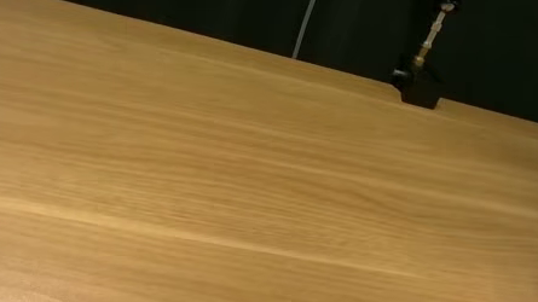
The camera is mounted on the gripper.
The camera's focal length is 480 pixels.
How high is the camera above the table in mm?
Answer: It's 220 mm up.
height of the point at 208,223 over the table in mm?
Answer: It's 0 mm up.
